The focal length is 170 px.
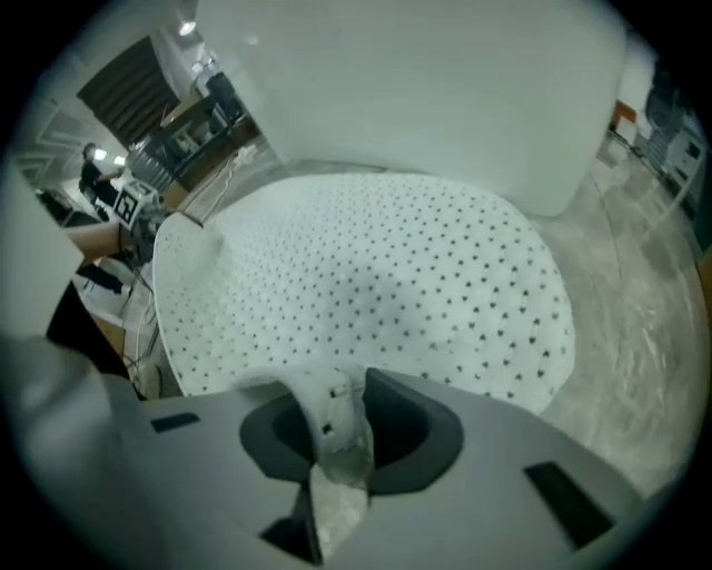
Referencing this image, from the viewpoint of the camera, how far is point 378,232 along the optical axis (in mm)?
194

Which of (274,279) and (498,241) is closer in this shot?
(498,241)

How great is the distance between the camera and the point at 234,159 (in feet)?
2.843

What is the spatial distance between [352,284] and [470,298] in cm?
11.5

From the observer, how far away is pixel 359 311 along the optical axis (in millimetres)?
159

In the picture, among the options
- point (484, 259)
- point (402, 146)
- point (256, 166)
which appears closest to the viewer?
point (484, 259)

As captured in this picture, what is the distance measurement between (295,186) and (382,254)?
27.2 cm

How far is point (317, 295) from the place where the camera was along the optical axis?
0.179 m

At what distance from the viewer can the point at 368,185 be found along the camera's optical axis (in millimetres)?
241

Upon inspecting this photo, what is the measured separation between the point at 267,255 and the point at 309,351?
165 millimetres

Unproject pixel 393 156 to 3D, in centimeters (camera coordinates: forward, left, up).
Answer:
(23.0, -5.6, 21.6)

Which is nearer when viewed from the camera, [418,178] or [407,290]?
[407,290]

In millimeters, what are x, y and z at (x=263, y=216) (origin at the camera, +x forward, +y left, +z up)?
(292, 190, 143)

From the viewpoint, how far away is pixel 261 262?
23.0 centimetres

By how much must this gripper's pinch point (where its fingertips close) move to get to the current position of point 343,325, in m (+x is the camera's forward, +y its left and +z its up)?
(0.050, 0.008, 0.017)

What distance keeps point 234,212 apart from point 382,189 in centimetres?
37.5

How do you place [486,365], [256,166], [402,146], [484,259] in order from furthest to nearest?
[256,166]
[402,146]
[484,259]
[486,365]

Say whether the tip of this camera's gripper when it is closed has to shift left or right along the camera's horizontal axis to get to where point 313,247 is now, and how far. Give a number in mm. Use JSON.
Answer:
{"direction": "left", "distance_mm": 53}

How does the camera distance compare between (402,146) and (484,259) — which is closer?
(484,259)

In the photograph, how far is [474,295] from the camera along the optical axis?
13.5 cm

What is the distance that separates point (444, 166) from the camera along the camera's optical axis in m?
0.189

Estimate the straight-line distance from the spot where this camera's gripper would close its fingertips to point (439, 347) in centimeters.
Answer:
7.7

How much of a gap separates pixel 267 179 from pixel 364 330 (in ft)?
1.728

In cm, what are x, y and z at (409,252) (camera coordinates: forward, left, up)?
(17.1, -5.4, 3.8)

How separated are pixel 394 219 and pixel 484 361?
6.95 inches

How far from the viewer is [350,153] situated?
10.93 inches
